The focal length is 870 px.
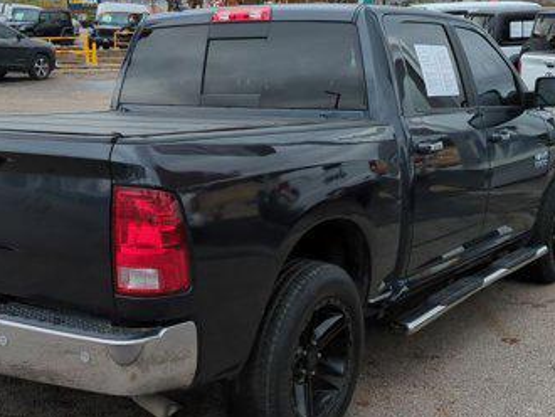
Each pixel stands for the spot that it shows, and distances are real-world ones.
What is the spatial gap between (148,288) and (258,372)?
2.17 feet

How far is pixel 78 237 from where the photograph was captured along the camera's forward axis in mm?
2837

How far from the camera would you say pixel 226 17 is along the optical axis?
4.60m

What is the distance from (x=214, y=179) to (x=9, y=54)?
2173 centimetres

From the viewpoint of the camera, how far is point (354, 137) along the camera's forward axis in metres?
3.71

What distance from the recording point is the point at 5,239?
2993 mm

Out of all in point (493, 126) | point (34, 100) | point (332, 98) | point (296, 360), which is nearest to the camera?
point (296, 360)

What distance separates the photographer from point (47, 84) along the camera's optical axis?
2288cm

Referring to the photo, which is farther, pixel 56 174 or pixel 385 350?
pixel 385 350

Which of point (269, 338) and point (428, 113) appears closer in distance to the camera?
point (269, 338)

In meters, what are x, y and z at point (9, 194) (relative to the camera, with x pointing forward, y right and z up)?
(2.96, -0.93, 0.05)

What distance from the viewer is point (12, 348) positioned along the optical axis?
2.89 metres

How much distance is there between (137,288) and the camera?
2.79 meters

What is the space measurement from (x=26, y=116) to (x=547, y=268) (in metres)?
3.74

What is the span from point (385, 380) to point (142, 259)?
2.08 metres

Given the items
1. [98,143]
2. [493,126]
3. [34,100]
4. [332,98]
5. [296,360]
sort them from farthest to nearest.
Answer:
[34,100] → [493,126] → [332,98] → [296,360] → [98,143]

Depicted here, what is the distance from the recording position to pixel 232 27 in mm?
4559

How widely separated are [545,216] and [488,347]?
124cm

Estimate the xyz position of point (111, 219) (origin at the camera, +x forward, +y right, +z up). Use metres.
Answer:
(2.77, -0.53, -0.03)

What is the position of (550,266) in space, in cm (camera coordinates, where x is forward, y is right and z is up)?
(612, 187, -40)

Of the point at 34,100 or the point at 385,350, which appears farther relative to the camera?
the point at 34,100

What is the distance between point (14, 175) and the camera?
2.94 metres

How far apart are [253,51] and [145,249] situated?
200 cm
